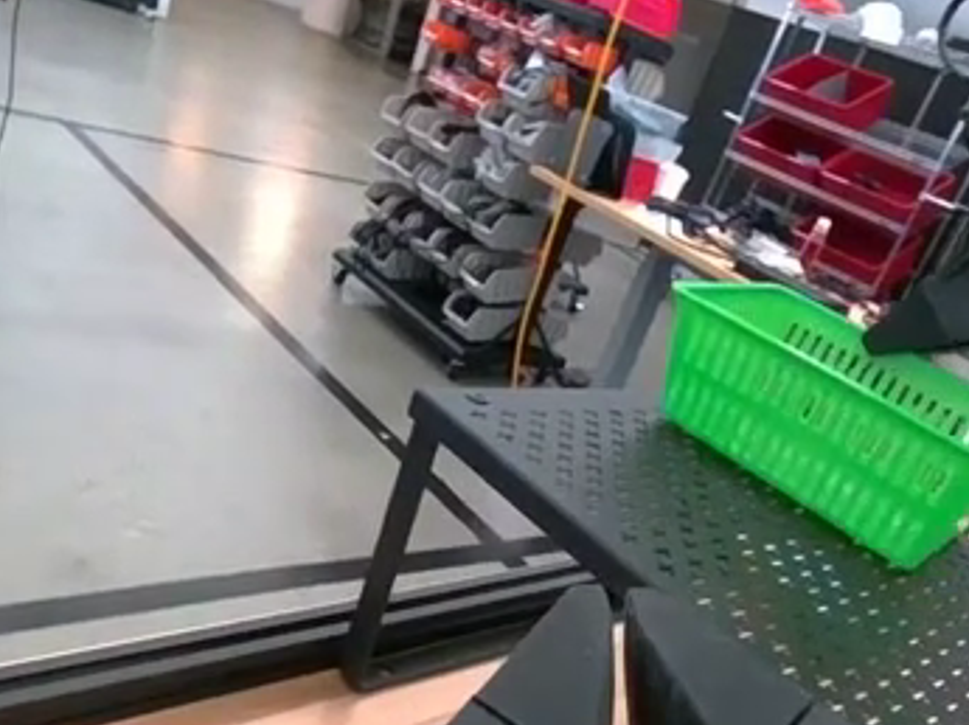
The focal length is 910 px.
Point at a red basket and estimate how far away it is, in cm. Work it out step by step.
Location: (796, 80)
Opposite edges: (778, 70), (887, 109)
Size in the image = √((887 − 778)² + (109 − 70)²) = 116 px
Real size ≈ 63.0 cm
Distance from the camera = focal length × real size / size in the image = 910 × 63.0 / 116 = 494.2 cm
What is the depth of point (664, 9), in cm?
272.9
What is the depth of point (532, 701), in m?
0.074
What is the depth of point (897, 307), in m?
0.417
